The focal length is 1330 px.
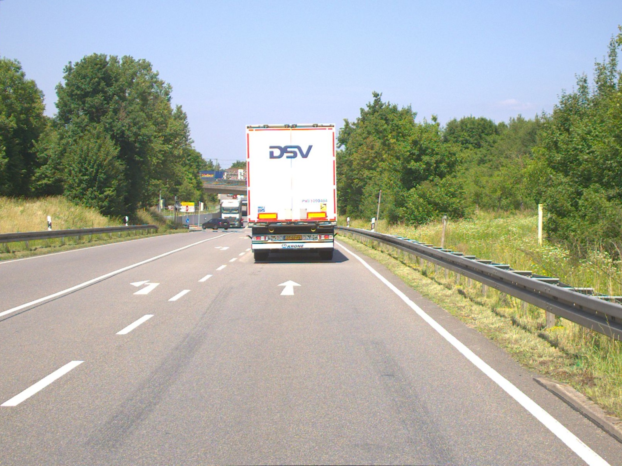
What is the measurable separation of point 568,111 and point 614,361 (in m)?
28.3

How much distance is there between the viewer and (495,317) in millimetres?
18295

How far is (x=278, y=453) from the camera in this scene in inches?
326

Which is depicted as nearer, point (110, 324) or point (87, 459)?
point (87, 459)

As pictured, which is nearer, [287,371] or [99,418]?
[99,418]

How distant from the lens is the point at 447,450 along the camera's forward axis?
849 centimetres

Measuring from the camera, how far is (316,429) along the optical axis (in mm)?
9267

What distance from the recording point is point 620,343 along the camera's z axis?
11.9m

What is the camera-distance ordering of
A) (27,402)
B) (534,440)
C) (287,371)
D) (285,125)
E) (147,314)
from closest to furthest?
(534,440), (27,402), (287,371), (147,314), (285,125)

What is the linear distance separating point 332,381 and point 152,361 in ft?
7.76

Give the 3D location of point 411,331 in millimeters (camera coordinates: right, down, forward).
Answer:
(1265, 1235, 16707)

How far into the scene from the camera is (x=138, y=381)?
11.7 metres

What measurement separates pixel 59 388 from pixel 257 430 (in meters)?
2.72

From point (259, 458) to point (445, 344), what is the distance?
7.20 meters

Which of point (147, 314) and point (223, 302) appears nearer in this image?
point (147, 314)

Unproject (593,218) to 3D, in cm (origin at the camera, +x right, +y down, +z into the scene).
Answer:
(622, -32, 2926)

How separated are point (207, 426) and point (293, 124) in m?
28.3

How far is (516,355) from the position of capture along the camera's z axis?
13899 mm

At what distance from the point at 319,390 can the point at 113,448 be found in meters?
3.10

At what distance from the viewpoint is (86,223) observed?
67591 mm

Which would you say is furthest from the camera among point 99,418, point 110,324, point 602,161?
point 602,161

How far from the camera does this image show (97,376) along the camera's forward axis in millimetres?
12095

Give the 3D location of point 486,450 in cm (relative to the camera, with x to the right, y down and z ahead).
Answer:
(113, 138, 852)
